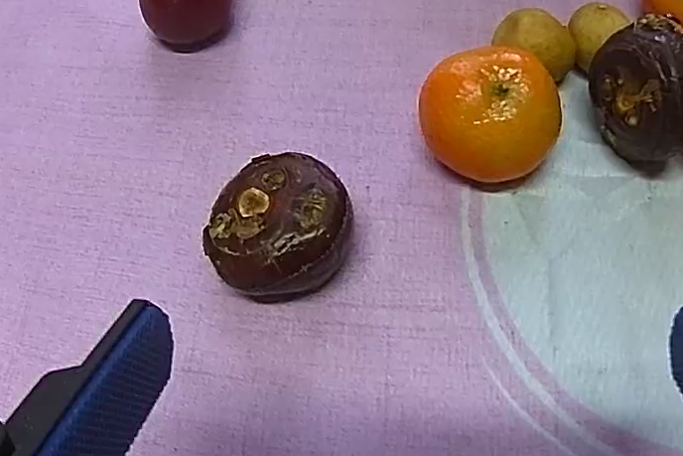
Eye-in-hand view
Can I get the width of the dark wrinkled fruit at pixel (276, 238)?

roughly 4.2 centimetres

